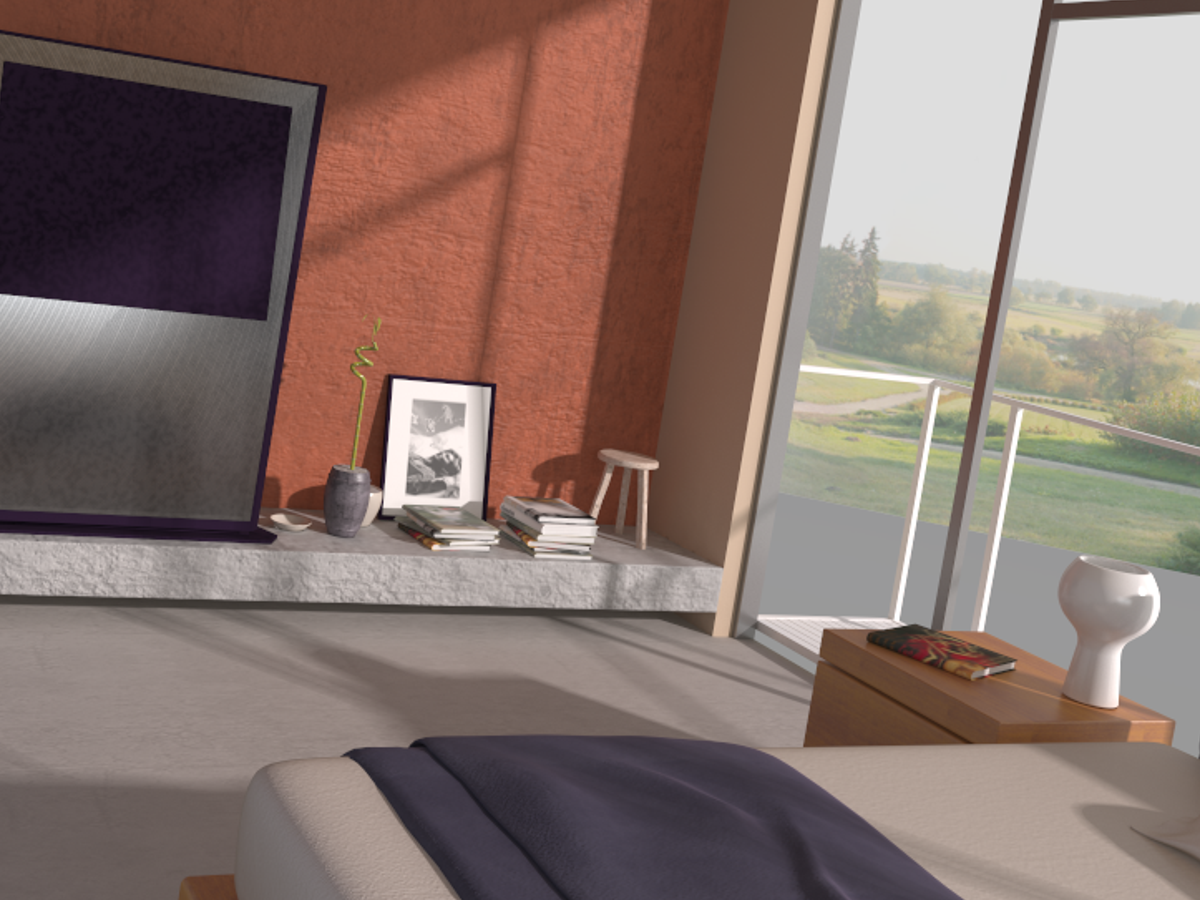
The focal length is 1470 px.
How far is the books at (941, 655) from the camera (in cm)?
381.2
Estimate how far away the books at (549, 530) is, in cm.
559.3
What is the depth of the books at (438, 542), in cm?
546.5
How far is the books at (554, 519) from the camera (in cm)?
559.1
